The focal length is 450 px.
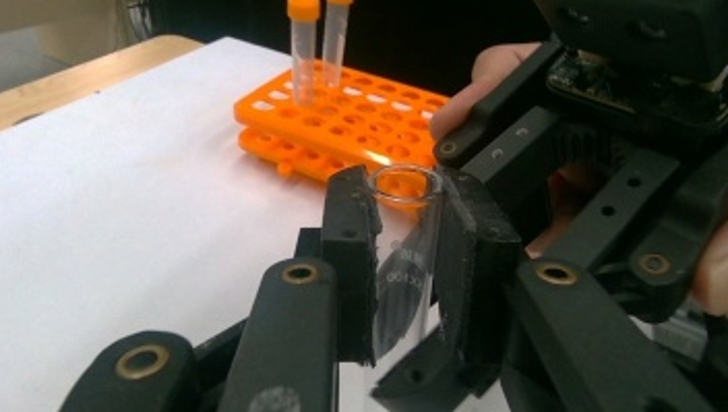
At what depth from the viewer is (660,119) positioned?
11.5 centimetres

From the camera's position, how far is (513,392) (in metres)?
0.077

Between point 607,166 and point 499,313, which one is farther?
point 607,166

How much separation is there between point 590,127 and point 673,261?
52 millimetres

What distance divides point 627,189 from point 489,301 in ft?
0.177

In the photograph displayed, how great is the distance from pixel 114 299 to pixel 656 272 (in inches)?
10.15

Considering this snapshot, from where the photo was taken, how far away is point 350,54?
119.3 cm

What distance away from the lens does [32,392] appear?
206 millimetres

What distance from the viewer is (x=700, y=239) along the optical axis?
0.098m

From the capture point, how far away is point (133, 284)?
26.0cm

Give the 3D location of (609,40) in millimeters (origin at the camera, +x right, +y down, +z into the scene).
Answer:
(67, -45, 123)

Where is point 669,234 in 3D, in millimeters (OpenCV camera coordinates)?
(68, 6, 101)

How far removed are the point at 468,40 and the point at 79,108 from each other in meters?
0.830

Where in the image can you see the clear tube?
(398,251)

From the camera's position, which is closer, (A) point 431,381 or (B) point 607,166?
(A) point 431,381

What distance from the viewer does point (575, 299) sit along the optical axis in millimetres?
67

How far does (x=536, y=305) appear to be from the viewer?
0.216ft

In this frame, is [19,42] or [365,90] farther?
[19,42]
